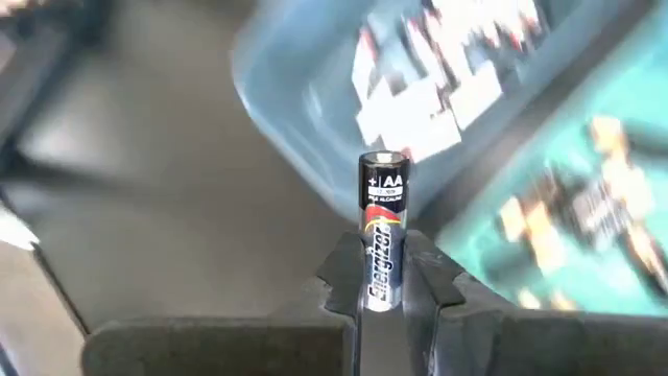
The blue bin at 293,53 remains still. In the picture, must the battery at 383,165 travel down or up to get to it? Up.
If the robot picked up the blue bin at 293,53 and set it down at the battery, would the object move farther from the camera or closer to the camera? Closer.
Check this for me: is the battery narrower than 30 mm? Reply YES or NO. YES.
